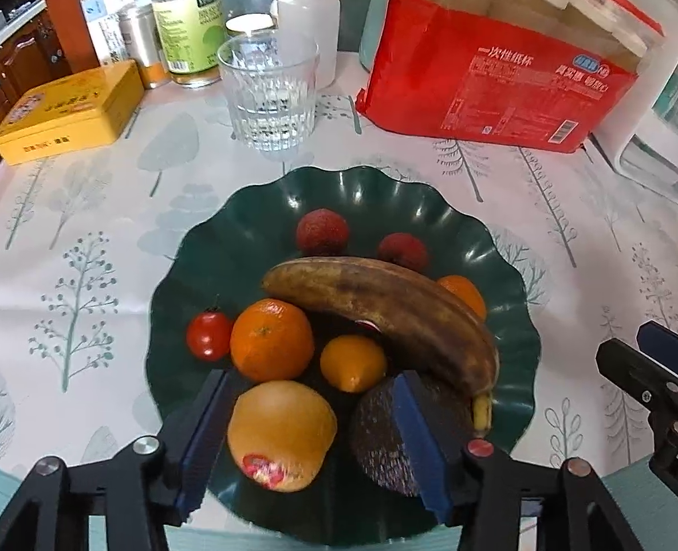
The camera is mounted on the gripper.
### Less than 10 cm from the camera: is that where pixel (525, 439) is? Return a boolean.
false

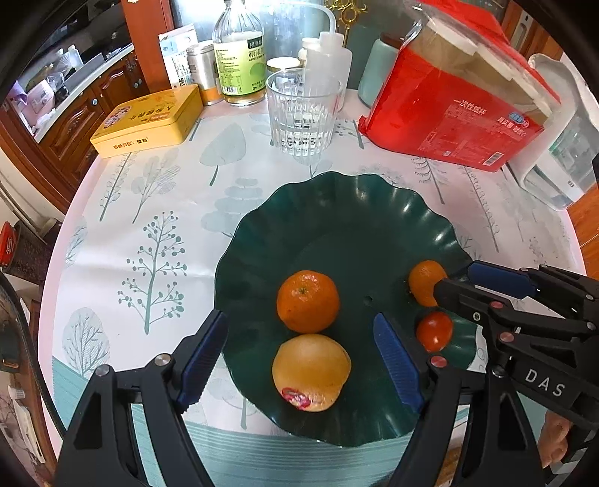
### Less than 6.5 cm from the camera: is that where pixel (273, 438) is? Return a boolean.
false

